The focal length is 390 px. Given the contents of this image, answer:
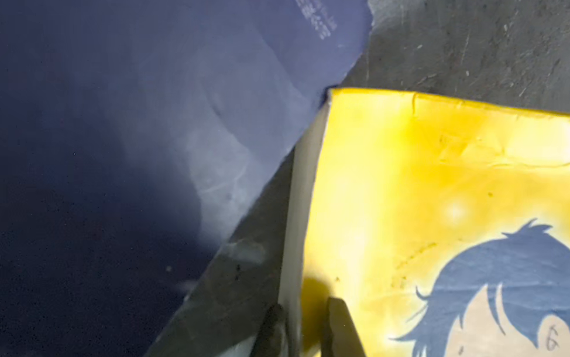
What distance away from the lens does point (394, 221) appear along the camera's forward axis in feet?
0.327

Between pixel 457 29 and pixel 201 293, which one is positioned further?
pixel 457 29

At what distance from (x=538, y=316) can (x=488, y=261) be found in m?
0.021

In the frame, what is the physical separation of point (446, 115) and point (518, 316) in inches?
2.20

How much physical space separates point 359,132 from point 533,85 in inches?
4.94

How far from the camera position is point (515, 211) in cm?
10.2

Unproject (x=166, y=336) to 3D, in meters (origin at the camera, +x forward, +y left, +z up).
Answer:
(0.092, 0.025, -0.030)

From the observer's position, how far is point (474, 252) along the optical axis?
0.342 feet

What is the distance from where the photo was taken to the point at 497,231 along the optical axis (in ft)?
0.338

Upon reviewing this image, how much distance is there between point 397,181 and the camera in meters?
0.097

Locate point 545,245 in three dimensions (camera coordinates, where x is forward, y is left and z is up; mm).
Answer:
(104, -69, -16)

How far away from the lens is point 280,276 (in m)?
0.105

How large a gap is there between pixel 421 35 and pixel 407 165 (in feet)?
0.131

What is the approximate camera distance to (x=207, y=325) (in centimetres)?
9.8

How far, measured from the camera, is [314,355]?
0.098 m

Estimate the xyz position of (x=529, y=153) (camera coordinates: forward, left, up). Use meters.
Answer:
(0.097, -0.062, 0.006)

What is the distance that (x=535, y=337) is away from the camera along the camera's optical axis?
11.0cm

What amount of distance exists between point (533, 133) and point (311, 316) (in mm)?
69

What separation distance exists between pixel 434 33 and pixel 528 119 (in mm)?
37
